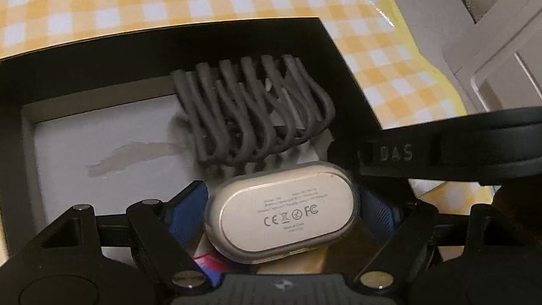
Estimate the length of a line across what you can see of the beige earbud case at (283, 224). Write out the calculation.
True size ≈ 3.7 cm
Edges: (273, 171), (290, 255)
Size in pixels = √((290 − 273)² + (255 − 171)²) = 86 px
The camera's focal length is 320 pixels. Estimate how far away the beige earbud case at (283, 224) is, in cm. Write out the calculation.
Depth = focal length × true size / size in pixels = 320 × 3.7 / 86 = 13.8 cm
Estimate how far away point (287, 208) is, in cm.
13.0
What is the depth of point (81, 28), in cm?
19.7
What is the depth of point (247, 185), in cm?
13.2
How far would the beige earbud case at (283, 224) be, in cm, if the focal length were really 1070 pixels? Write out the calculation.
Depth = focal length × true size / size in pixels = 1070 × 3.7 / 86 = 46.0 cm
